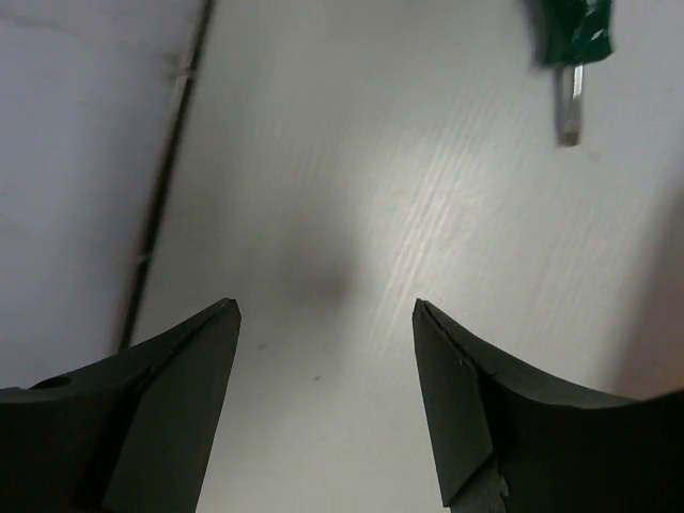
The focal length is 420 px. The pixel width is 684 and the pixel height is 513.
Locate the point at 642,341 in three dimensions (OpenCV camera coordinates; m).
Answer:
(0.169, 0.044, 0.232)

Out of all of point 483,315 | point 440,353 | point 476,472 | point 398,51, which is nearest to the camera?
point 476,472

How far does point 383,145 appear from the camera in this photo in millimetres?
211

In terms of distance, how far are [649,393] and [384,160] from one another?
0.202 meters

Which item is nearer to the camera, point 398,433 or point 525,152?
point 525,152

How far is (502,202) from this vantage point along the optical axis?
21.7cm

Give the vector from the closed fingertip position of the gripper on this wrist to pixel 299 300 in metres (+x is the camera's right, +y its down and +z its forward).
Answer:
(-0.016, 0.004, 0.074)

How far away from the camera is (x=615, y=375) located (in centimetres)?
23.5

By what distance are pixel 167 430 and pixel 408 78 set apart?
186 mm

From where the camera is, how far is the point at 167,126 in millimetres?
205

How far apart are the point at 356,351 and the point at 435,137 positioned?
0.393 ft

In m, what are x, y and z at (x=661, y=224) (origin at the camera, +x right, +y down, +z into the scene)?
(0.170, -0.020, 0.221)

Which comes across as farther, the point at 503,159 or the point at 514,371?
the point at 503,159

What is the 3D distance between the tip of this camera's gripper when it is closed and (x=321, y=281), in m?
0.073

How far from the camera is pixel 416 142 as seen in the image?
21.1 cm

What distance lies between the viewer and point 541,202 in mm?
218

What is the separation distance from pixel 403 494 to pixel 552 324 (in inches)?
5.15

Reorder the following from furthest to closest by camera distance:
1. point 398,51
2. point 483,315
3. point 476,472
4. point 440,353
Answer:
point 483,315, point 398,51, point 440,353, point 476,472

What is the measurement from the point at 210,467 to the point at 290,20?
243 millimetres

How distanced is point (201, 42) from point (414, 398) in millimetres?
214

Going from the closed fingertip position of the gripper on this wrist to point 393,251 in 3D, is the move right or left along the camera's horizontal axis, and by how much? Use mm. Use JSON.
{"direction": "right", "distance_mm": 33}

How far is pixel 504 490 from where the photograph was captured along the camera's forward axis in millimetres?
71

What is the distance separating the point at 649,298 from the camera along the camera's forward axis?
0.748 feet

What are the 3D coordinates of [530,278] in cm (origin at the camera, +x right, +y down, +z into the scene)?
(10.1, 0.8, 22.4)

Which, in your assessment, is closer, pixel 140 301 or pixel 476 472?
pixel 476 472

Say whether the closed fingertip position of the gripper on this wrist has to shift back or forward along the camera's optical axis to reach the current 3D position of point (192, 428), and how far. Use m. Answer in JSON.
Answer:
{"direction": "back", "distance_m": 0.043}

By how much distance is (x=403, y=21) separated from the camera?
201 millimetres
